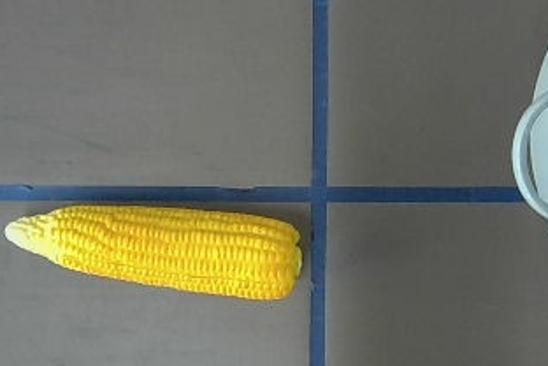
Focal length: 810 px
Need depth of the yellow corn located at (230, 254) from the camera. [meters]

I'd say 0.484 meters.

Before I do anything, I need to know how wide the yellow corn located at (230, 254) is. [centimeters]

I'd say 4.7 centimeters.

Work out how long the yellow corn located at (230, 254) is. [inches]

Somewhere around 7.3 inches.

